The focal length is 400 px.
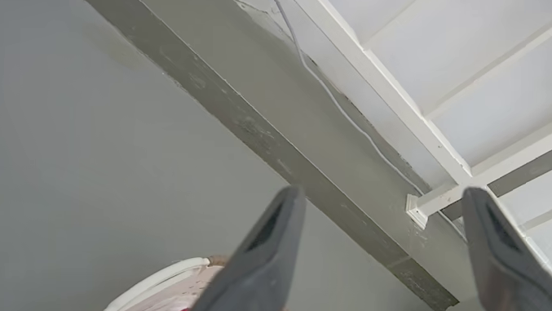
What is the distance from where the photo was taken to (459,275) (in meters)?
0.944

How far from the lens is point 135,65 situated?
0.751m

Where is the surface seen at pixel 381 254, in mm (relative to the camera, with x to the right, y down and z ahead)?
(235, 221, 863)

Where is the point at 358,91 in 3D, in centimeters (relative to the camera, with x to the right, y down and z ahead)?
(22.5, -17.6, 108.6)

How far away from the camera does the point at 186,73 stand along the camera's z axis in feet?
2.529

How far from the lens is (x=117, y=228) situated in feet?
1.885

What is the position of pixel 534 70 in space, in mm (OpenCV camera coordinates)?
(639, -219, 897)

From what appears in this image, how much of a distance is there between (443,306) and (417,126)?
17.87 inches

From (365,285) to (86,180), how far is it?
21.22 inches

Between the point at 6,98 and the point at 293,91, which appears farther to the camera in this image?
the point at 293,91

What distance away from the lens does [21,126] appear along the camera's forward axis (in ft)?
1.889

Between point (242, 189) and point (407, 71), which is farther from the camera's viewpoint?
point (407, 71)

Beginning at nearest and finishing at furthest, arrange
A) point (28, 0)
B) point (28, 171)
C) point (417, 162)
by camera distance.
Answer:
point (28, 171), point (28, 0), point (417, 162)

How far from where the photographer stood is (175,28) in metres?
0.748

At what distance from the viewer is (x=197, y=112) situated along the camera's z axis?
783 millimetres

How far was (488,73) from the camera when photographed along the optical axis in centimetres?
71.3

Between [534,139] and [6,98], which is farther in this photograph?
[534,139]

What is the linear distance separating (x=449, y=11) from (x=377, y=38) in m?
0.278

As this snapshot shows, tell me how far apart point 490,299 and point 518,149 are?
84.7 centimetres

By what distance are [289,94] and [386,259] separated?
1.390 feet

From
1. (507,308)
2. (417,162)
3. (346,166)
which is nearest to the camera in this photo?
(507,308)

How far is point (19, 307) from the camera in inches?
18.24

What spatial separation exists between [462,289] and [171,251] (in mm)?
708
